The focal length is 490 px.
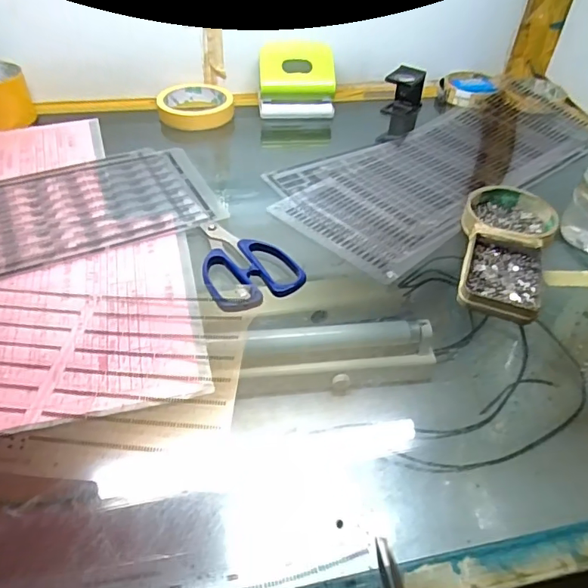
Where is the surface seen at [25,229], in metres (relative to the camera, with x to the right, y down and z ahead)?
(-0.245, -0.059, 0.443)

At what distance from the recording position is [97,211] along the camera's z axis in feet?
1.536

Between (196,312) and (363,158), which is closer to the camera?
(196,312)

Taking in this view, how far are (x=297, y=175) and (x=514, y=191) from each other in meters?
0.225

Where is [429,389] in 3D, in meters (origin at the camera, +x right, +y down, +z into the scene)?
(0.153, 0.108, 0.548)

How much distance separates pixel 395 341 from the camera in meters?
0.528

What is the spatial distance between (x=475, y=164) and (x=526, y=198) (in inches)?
4.13

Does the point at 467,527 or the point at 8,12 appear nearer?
the point at 467,527

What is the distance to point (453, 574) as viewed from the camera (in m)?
0.258

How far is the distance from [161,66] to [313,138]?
22.5 cm

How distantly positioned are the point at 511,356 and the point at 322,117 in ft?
1.287

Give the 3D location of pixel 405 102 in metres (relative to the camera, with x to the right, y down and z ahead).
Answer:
(0.158, -0.271, 0.688)

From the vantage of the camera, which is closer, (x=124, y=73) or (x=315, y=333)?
(x=315, y=333)

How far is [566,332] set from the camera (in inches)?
23.99

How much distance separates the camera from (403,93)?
0.687m

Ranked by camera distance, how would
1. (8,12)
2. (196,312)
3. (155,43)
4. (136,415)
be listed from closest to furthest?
(136,415), (196,312), (8,12), (155,43)

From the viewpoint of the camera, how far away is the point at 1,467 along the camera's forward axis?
278mm

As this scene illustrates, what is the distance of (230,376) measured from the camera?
0.332m

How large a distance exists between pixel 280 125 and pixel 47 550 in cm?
55.8

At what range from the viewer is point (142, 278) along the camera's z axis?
404mm

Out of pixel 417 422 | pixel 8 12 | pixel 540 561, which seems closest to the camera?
pixel 540 561

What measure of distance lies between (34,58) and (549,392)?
2.400 ft

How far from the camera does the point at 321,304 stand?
1.957ft
